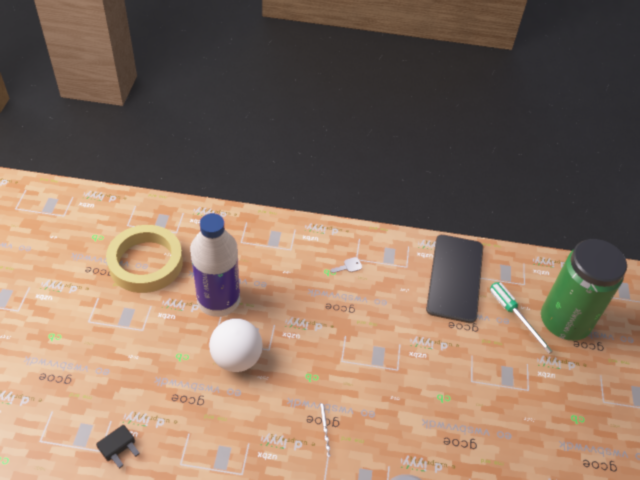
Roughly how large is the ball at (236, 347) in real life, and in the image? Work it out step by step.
Real size ≈ 6.4 cm
Opposite edges: (236, 319), (236, 371)
Size in pixels = 371 − 319 = 52 px
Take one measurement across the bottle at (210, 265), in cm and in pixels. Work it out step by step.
Real size ≈ 5.5 cm
Opposite edges: (193, 267), (237, 262)
Size in pixels = √((237 − 193)² + (267 − 262)²) = 44 px
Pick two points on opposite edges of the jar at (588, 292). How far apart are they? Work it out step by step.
Real size ≈ 6.9 cm
Opposite edges: (557, 276), (608, 302)
Size in pixels = √((608 − 557)² + (302 − 276)²) = 57 px
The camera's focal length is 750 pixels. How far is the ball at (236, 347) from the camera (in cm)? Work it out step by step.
Distance from the camera = focal length × real size / size in pixels = 750 × 6.4 / 52 = 92.3 cm
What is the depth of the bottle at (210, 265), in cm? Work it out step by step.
Distance from the camera = focal length × real size / size in pixels = 750 × 5.5 / 44 = 93.8 cm
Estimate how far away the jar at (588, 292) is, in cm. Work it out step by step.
Distance from the camera = focal length × real size / size in pixels = 750 × 6.9 / 57 = 90.8 cm
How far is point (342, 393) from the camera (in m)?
0.953
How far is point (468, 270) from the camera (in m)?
1.078
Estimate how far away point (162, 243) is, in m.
1.081
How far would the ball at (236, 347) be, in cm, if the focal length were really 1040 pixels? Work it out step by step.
Distance from the camera = focal length × real size / size in pixels = 1040 × 6.4 / 52 = 128.0 cm
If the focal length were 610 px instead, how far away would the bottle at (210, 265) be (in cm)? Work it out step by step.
Distance from the camera = focal length × real size / size in pixels = 610 × 5.5 / 44 = 76.2 cm
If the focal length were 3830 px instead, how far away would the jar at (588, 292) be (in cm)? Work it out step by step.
Distance from the camera = focal length × real size / size in pixels = 3830 × 6.9 / 57 = 463.6 cm
